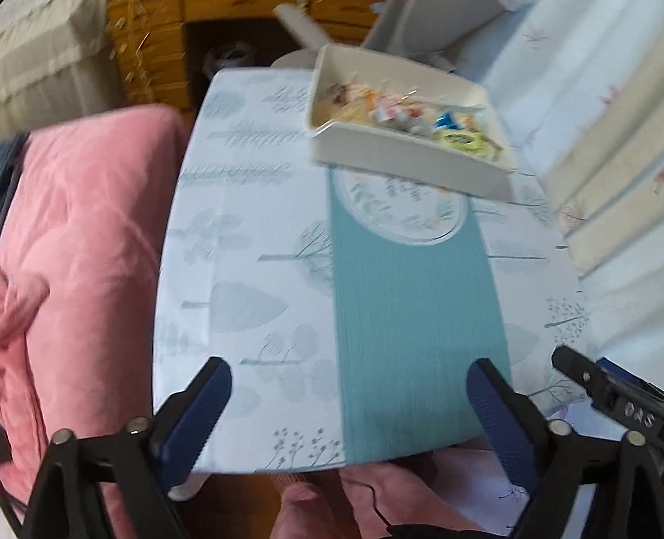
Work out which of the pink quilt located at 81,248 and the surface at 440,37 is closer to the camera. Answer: pink quilt located at 81,248
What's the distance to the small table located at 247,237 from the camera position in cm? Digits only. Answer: 36.1
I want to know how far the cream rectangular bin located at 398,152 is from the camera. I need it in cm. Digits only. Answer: 38.4
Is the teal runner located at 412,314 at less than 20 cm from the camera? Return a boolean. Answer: False
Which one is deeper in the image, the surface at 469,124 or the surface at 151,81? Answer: surface at 151,81
